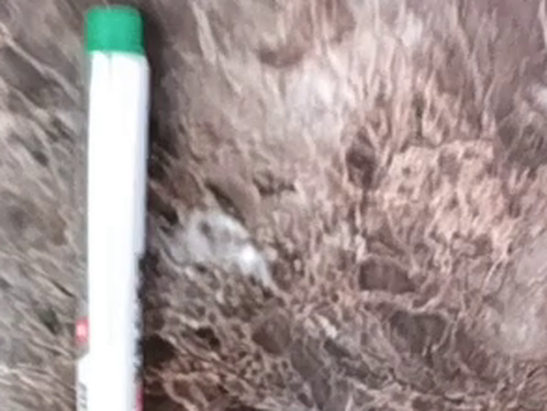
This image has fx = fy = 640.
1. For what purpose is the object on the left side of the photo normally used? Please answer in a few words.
Writing or drawing
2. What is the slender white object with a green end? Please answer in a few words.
A pen or marker
3. Looking at this photo, would you say the white pen at (116, 303) is nearer to the camera than pixel (409, 184)? (Y/N)
Y.
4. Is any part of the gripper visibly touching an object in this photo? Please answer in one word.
No
